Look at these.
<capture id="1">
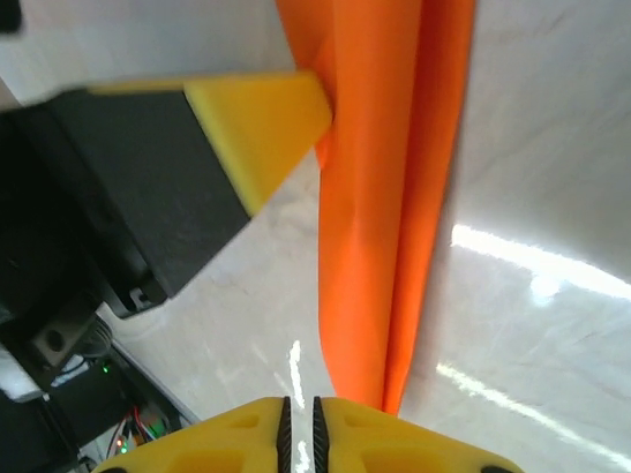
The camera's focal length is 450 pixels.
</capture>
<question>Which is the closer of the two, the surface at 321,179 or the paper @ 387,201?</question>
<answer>The paper @ 387,201.</answer>
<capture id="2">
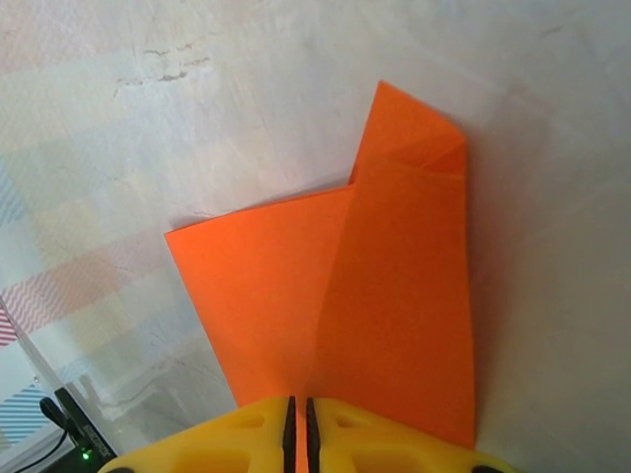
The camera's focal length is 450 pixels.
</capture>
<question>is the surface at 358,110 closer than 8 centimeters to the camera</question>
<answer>yes</answer>
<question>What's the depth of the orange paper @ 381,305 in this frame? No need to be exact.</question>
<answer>Estimated at 7 centimeters.</answer>
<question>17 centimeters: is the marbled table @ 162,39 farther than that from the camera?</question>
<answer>no</answer>
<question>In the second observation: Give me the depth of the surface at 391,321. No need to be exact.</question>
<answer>Its depth is about 7 centimeters.</answer>
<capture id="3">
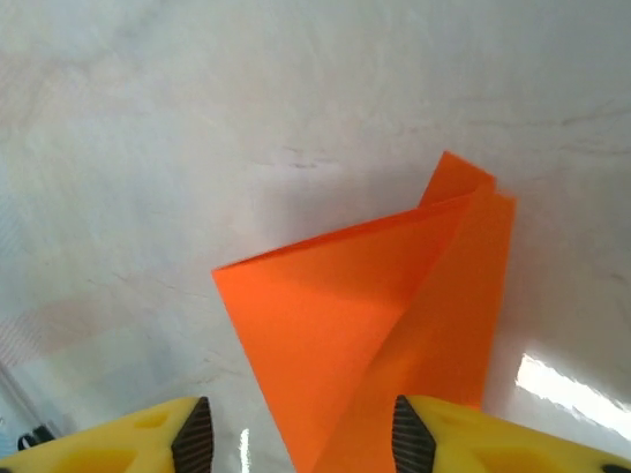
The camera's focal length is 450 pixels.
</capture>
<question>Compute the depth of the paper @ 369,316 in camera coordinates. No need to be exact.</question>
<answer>Its depth is about 12 centimeters.</answer>
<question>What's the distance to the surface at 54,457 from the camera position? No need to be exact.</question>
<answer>6 centimeters from the camera.</answer>
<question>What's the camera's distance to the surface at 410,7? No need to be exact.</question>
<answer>Roughly 10 centimeters from the viewpoint.</answer>
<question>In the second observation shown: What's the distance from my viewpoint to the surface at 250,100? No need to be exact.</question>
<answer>Its depth is about 7 centimeters.</answer>
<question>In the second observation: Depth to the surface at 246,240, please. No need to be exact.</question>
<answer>About 9 centimeters.</answer>
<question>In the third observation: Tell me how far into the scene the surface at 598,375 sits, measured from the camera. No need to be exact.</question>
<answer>10 centimeters, roughly.</answer>
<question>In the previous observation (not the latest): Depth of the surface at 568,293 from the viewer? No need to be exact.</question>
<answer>Maybe 5 centimeters.</answer>
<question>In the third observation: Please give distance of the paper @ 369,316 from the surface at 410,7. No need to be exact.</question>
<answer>About 7 centimeters apart.</answer>
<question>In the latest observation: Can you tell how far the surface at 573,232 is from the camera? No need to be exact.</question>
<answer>Somewhere near 9 centimeters.</answer>
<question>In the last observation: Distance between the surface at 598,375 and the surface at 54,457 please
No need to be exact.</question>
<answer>Roughly 10 centimeters.</answer>
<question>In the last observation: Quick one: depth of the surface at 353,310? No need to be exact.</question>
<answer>The surface at 353,310 sits about 12 centimeters away.</answer>
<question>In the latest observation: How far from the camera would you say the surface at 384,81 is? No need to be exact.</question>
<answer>The camera is 11 centimeters from the surface at 384,81.</answer>
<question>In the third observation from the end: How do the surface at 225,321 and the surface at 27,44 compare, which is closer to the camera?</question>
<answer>The surface at 225,321 is nearer the lens.</answer>
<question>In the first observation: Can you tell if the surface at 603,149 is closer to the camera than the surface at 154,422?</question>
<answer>yes</answer>
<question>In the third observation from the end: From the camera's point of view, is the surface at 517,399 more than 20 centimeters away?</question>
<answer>no</answer>
